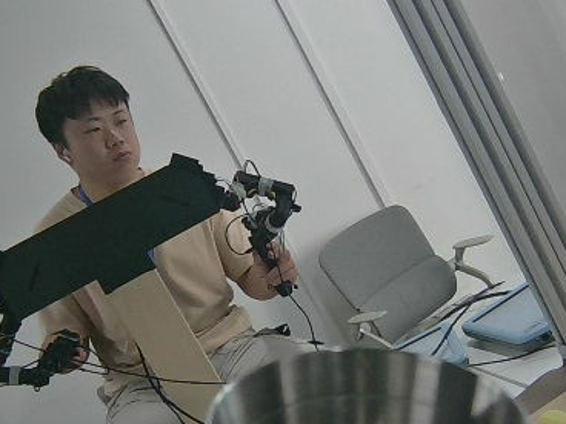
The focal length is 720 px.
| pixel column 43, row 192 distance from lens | 245 cm. |
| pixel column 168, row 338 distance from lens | 127 cm. |
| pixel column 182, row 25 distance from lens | 261 cm. |
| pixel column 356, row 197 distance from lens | 276 cm. |
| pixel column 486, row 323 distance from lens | 124 cm. |
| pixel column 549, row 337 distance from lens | 110 cm. |
